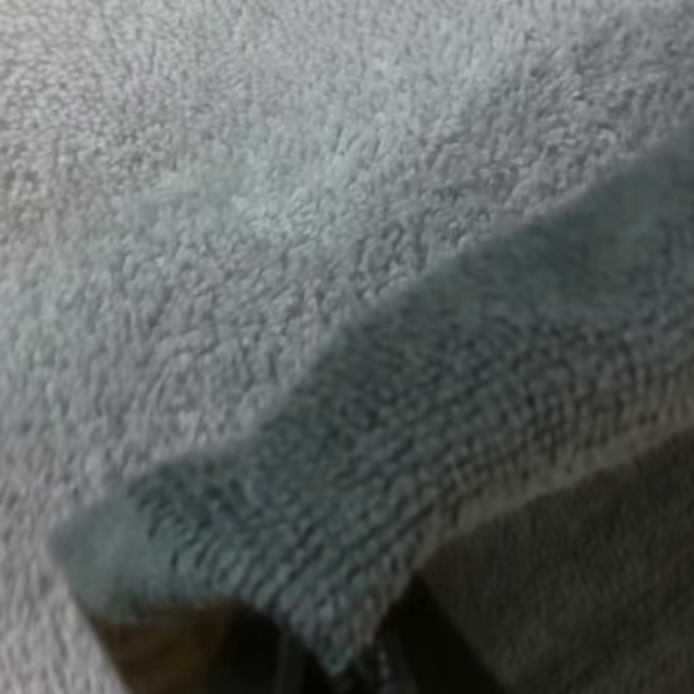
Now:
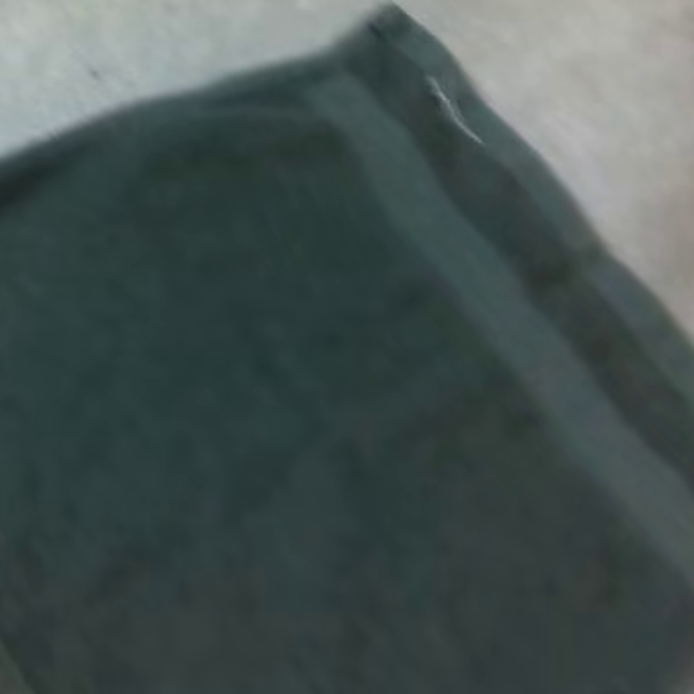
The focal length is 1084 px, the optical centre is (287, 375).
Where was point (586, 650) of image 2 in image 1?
out of view
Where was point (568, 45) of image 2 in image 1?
out of view
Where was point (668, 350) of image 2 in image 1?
out of view
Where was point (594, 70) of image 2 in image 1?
out of view
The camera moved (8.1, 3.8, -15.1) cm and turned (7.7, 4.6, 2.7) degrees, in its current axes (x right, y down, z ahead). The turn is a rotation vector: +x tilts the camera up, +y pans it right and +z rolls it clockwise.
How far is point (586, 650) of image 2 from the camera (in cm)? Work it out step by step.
Match in image 1: out of view, so can't triangulate
Estimated depth ≈ 34.9 cm
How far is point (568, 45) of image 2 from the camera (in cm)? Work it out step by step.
Match in image 1: out of view, so can't triangulate
Estimated depth ≈ 42.9 cm
